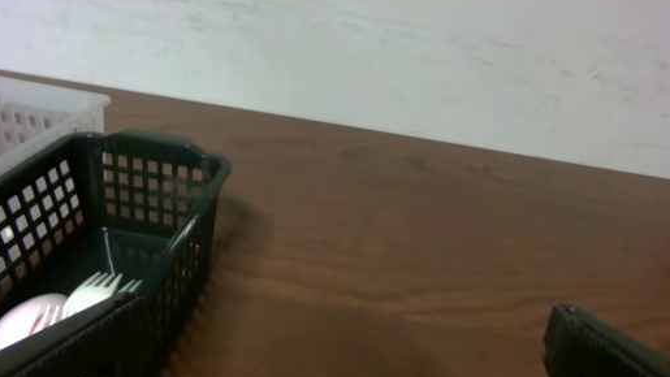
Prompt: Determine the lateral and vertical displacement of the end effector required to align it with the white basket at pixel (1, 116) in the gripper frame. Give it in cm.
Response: left by 30.5, down by 3.3

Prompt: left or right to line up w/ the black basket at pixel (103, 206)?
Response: left

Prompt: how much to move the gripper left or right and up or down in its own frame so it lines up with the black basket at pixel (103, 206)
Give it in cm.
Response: left by 19.6, down by 9.1

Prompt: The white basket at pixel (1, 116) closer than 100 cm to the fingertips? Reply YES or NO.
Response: YES

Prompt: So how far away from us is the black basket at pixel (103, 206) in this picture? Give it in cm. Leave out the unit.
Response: 34.0

